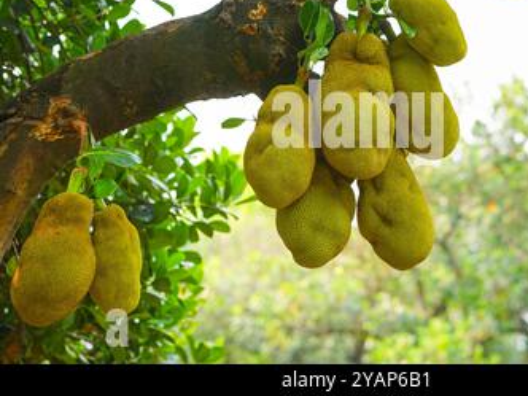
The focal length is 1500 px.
Query: distance from camera to the cluster of jackfruit seen at column 374, row 163?
Result: Depth: 3.28m.
Query: Let me know the depth of the jackfruit seen at column 363, row 105.
Result: Looks like 3.26m.
Query: What is the distance between the camera and the green leaf seen at column 113, row 156?
Result: The green leaf seen at column 113, row 156 sits about 3.50m away.
Query: The surface at column 99, row 288 is how far from the camera?
Result: Its depth is about 3.41m.
